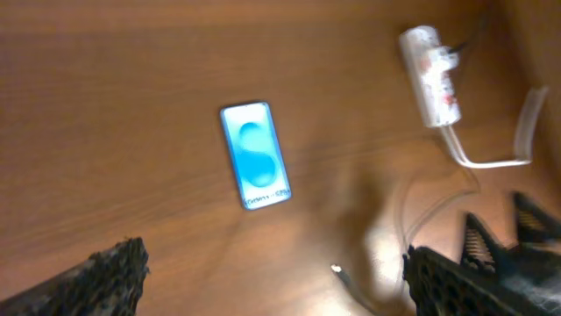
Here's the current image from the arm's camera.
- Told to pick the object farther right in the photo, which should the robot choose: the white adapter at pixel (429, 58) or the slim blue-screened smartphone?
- the white adapter
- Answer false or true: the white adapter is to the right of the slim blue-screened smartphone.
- true
